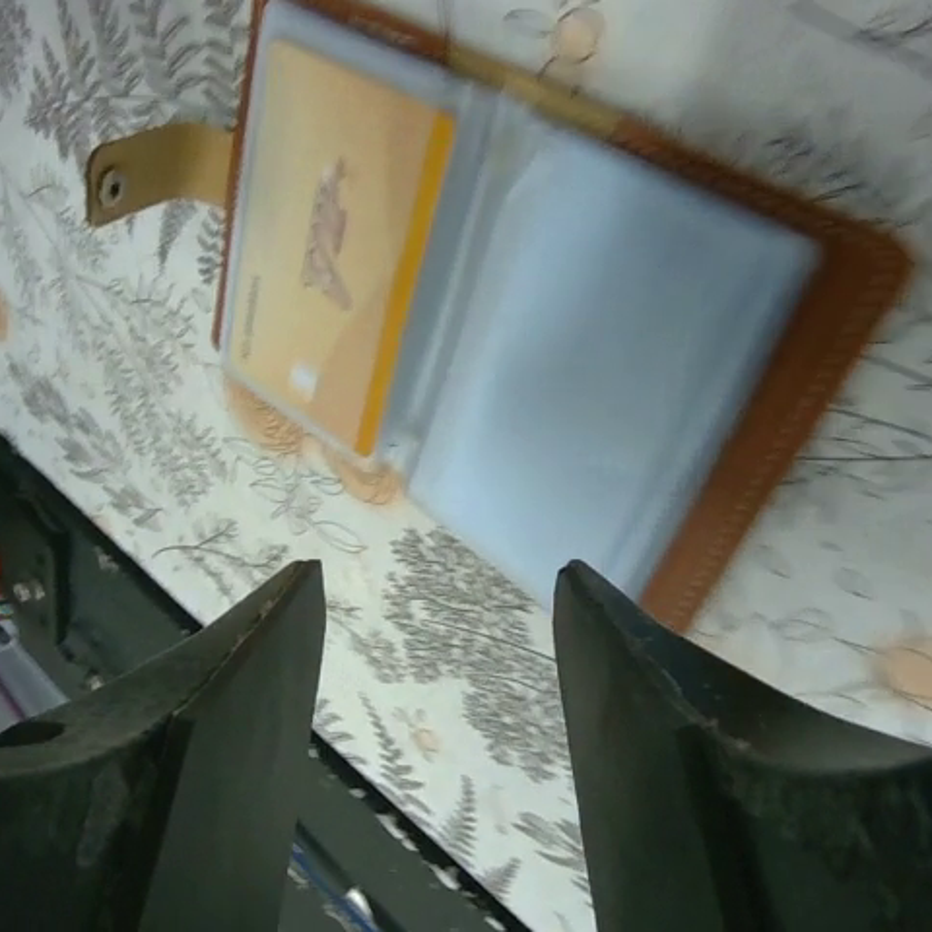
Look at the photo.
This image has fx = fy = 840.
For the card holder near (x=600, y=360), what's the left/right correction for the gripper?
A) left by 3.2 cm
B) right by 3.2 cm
B
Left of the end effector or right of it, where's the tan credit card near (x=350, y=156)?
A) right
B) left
B
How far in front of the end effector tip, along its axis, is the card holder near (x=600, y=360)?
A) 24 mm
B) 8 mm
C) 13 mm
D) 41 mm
D
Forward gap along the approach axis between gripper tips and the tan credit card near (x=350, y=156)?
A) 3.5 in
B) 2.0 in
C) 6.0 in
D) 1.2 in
A
